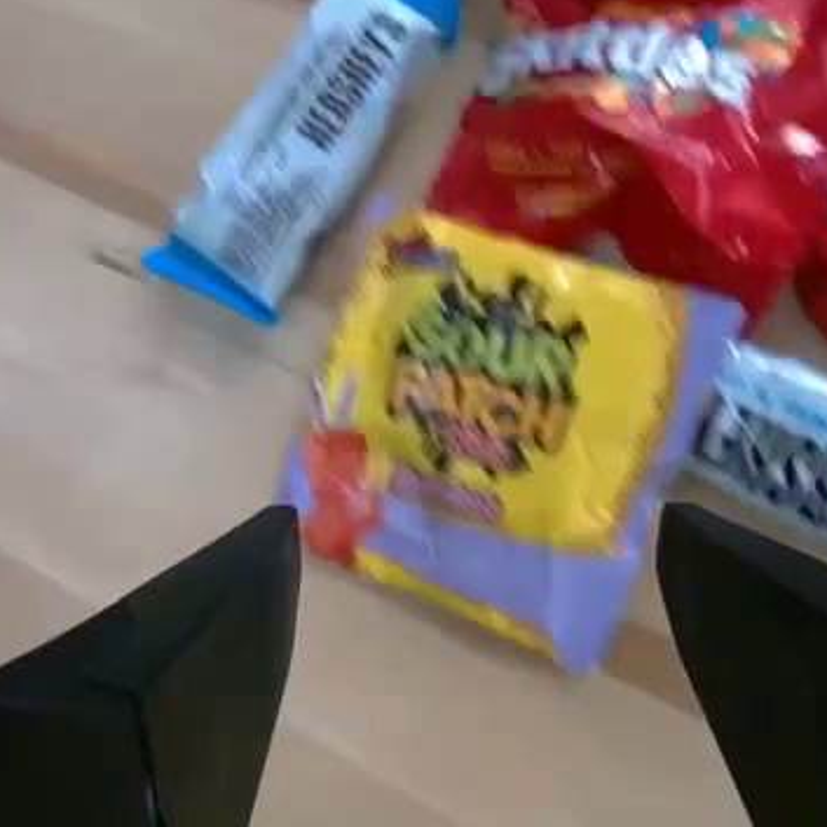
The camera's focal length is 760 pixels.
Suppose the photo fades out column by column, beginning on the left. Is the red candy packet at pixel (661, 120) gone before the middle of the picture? no
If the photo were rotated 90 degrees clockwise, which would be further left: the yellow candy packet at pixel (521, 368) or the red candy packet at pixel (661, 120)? the yellow candy packet
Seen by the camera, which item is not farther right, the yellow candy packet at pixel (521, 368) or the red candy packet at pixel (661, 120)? the yellow candy packet
